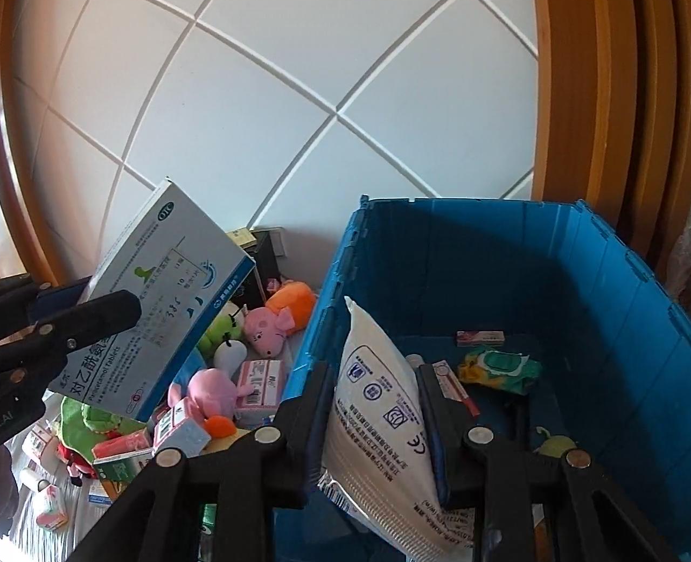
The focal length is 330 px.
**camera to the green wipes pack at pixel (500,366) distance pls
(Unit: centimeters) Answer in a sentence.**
The green wipes pack at pixel (500,366) lies at roughly 53.0 cm from the camera.

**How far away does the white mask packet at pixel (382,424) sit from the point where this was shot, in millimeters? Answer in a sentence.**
Measured from the camera, the white mask packet at pixel (382,424) is 84 mm away.

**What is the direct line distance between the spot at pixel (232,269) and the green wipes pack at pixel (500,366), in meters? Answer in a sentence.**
Between the spot at pixel (232,269) and the green wipes pack at pixel (500,366), the distance is 0.515 m.

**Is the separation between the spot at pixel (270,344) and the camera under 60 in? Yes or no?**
Yes.

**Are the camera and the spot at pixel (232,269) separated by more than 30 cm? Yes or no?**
No.

